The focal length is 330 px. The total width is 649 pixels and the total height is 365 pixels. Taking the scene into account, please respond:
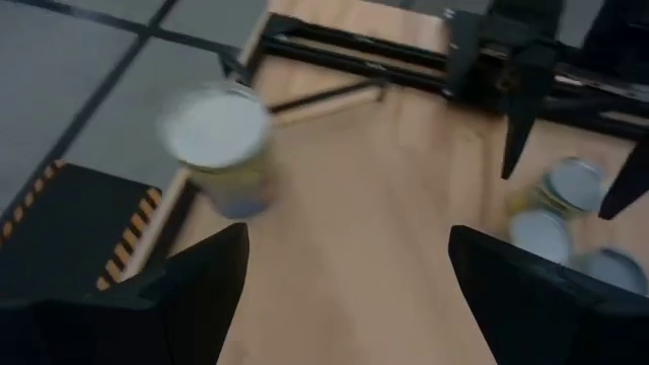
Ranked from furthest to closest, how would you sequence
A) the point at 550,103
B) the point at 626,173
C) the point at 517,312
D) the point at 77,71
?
1. the point at 77,71
2. the point at 550,103
3. the point at 626,173
4. the point at 517,312

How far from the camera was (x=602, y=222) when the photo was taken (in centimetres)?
46.1

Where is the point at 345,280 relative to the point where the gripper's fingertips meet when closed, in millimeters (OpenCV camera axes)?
(5, 58, 159)

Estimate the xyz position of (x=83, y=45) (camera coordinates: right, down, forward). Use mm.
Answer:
(-1219, -707, 1628)

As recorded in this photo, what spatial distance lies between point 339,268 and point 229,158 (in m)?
0.13

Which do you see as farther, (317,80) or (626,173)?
(317,80)

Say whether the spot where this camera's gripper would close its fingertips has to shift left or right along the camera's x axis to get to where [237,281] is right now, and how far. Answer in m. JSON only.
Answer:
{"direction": "left", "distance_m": 0.036}

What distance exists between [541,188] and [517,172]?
4.11 inches

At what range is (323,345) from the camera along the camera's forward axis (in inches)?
9.78

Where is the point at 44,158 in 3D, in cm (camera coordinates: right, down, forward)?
(-118.5, -11.4, 136.1)

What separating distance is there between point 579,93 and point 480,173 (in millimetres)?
218

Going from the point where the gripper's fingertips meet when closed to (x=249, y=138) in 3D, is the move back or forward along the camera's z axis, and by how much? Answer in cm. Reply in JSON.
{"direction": "forward", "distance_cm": 9.9}

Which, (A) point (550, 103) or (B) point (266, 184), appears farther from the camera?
(A) point (550, 103)

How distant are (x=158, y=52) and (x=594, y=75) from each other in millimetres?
1832

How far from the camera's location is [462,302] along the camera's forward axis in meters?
0.27

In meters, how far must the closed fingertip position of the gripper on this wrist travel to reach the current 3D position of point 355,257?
0.17

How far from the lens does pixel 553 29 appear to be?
0.39 metres

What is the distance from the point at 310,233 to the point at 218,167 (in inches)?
4.37

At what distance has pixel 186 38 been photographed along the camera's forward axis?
1675mm

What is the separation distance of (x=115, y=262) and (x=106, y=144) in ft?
1.75

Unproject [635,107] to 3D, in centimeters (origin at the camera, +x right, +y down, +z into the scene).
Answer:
(50.4, -12.7, 53.1)

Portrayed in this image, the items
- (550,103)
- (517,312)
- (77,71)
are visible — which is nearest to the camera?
(517,312)

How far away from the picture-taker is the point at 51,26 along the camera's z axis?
5.474 feet

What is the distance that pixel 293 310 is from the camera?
10.13 inches

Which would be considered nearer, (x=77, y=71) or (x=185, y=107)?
(x=185, y=107)

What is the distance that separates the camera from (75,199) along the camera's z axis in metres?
1.28

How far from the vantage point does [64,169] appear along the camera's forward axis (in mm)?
1329
